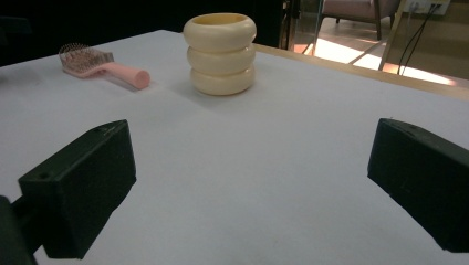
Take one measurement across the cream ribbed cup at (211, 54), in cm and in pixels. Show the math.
Actual size ≈ 9.6 cm
Edge pixels: (187, 54), (254, 54)
Size in pixels = 254 - 187 = 67 px
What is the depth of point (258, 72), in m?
0.430
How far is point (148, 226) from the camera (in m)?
0.188
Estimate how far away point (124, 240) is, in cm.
18.0
